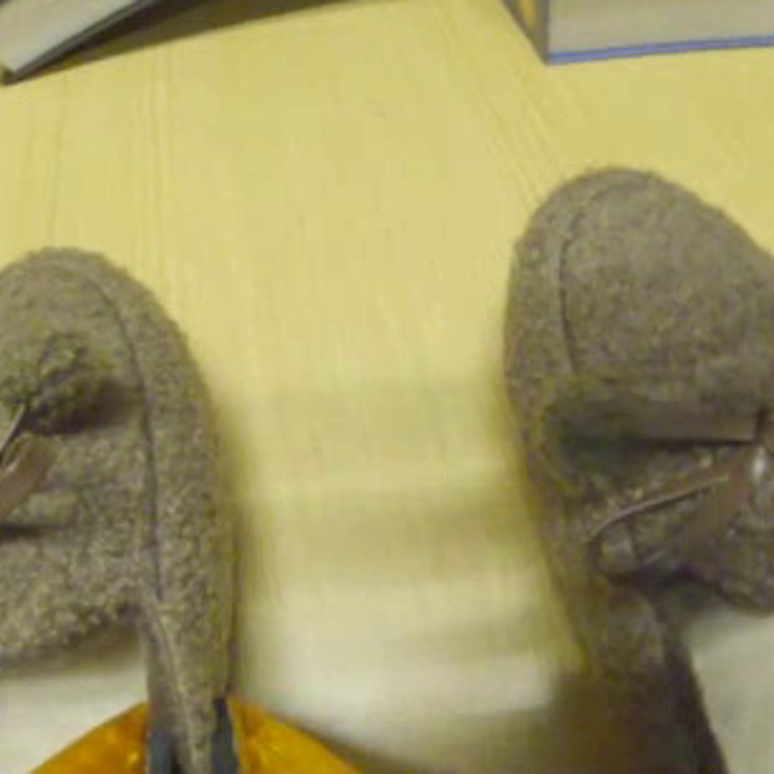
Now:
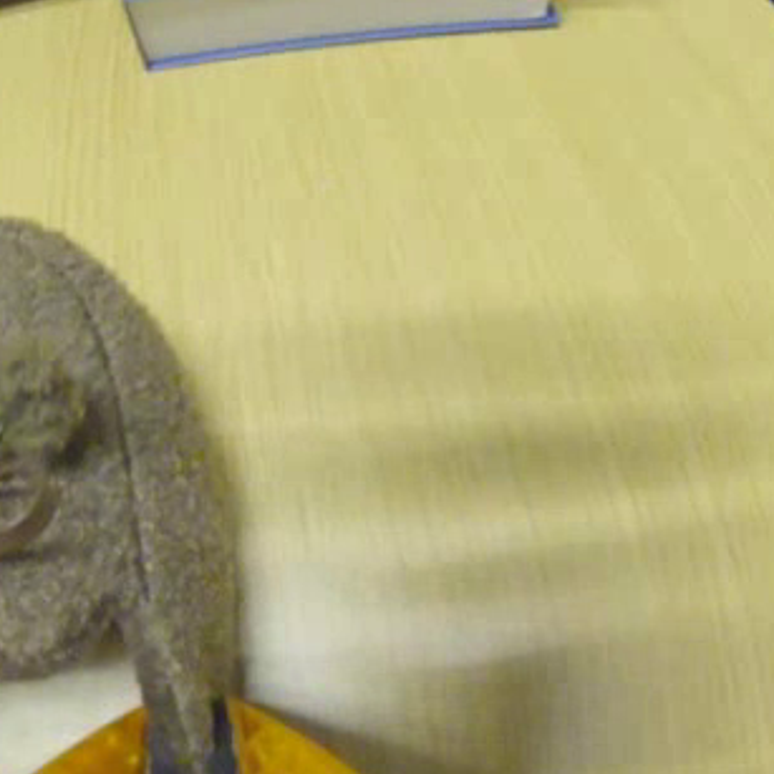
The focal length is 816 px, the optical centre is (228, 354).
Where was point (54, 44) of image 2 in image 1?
[427, 36]
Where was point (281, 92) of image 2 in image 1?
[687, 87]
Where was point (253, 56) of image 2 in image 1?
[643, 55]
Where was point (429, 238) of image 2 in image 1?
out of view
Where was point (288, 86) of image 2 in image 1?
[691, 83]
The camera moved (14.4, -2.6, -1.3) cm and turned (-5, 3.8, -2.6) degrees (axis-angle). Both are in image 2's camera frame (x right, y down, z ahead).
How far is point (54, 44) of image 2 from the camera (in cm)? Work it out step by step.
In image 1: (427, 36)
Lens distortion: too large to triangulate
Estimated depth: about 31.1 cm
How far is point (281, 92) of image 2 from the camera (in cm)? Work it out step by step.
In image 1: (687, 87)
Lens distortion: too large to triangulate
Estimated depth: about 26.8 cm
